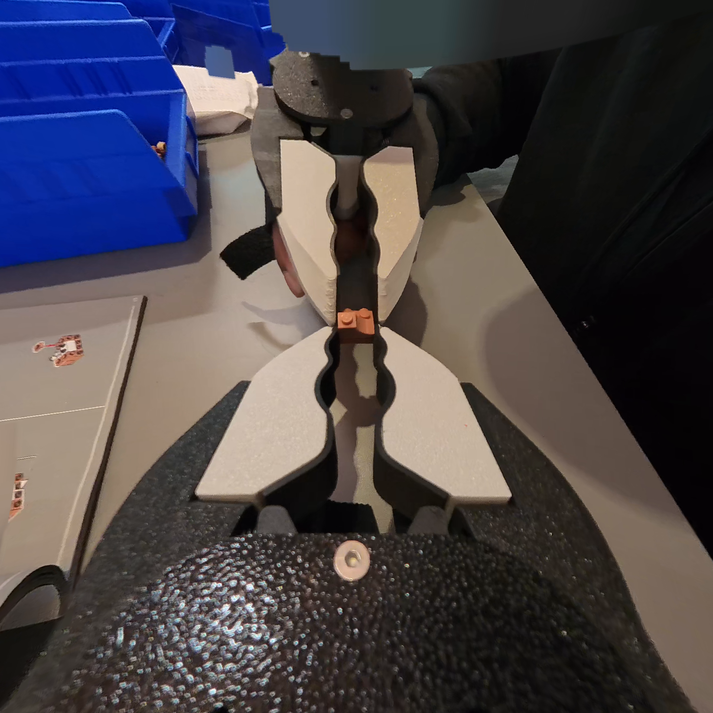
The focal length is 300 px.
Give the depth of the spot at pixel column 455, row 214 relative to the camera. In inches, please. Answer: 12.2
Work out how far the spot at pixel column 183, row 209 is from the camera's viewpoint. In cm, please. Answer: 24.6
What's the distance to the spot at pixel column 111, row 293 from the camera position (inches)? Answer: 9.4
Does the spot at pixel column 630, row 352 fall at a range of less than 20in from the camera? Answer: yes
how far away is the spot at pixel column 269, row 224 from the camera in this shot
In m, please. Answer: 0.168
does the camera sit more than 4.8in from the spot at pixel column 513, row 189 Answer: yes
